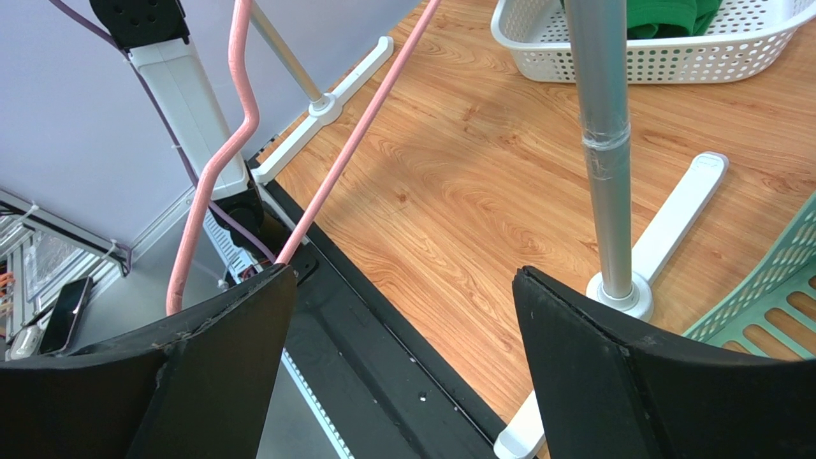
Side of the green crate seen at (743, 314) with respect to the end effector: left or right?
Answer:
For the green crate seen at (743, 314), it's right.
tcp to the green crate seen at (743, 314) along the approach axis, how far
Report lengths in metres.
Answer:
0.088 metres or so.
